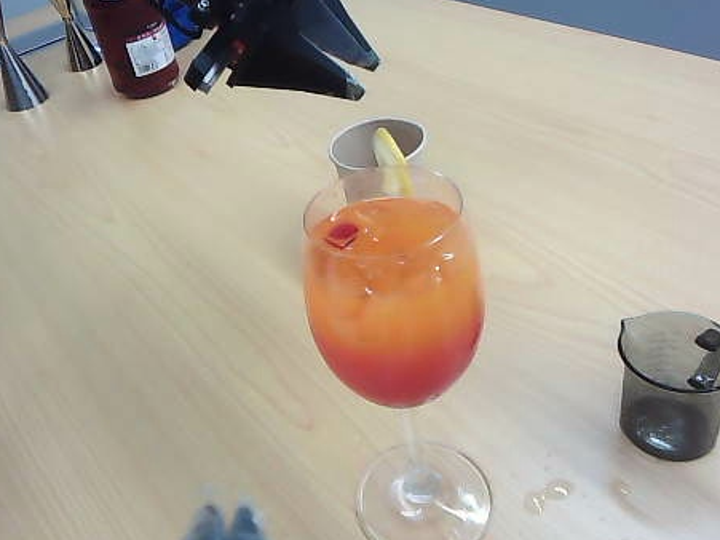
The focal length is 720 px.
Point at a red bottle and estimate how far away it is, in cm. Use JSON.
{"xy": [131, 27], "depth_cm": 87.5}
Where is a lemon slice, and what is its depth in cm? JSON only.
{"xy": [396, 182], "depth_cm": 30.2}
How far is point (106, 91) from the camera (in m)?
0.977
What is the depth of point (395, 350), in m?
0.285
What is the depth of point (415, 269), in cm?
27.3
